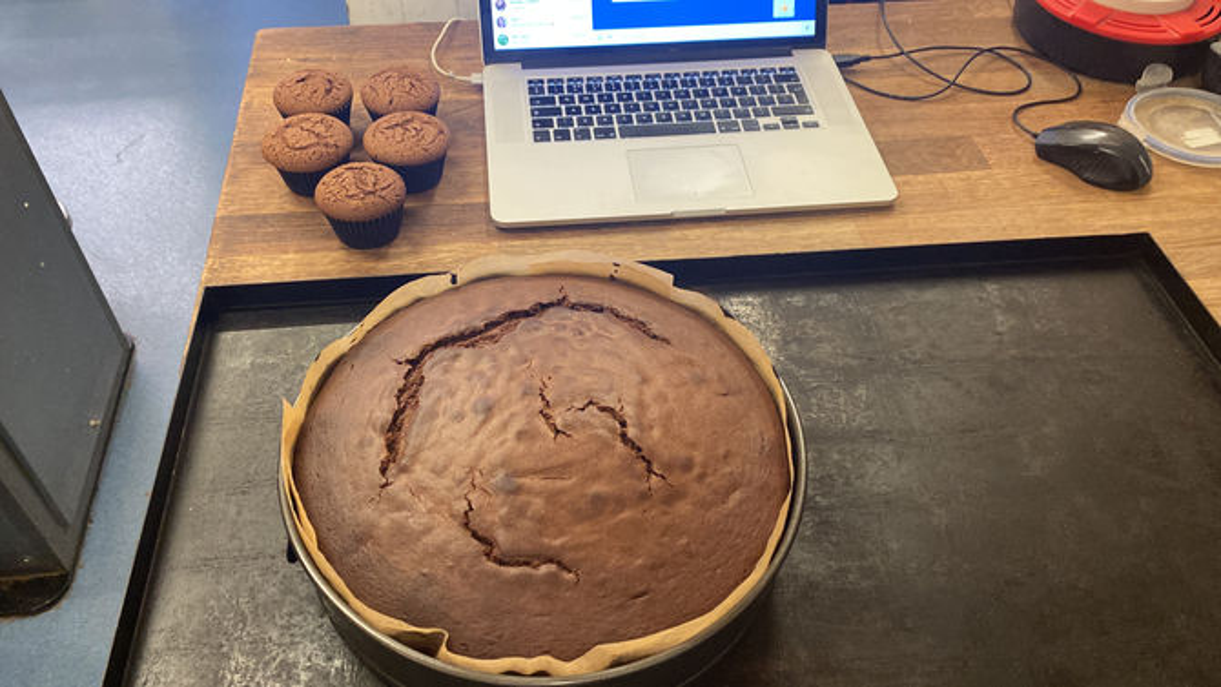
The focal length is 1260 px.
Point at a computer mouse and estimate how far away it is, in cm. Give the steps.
Pixel: (1097, 153)
Opposite edges: (1036, 137), (1152, 172)
Size in the image = sqrt((1152 - 1036)^2 + (172 - 137)^2) = 121 px
Actual size: about 11.1 cm
Depth = focal length * actual size / size in the image = 1260 * 11.1 / 121 = 115.6 cm
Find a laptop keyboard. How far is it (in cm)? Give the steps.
Pixel: (669, 104)
Opposite edges: (531, 108), (808, 97)
Size in the image = sqrt((808 - 531)^2 + (108 - 97)^2) = 277 px
Actual size: about 26.5 cm
Depth = focal length * actual size / size in the image = 1260 * 26.5 / 277 = 120.5 cm
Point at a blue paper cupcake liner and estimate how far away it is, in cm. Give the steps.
Pixel: (369, 230)
Opposite edges: (336, 235), (401, 225)
Size in the image = sqrt((401 - 336)^2 + (235 - 225)^2) = 66 px
Actual size: about 5.7 cm
Depth = focal length * actual size / size in the image = 1260 * 5.7 / 66 = 108.8 cm
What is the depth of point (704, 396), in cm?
84.3
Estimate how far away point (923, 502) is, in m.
0.901
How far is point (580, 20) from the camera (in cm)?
121.2
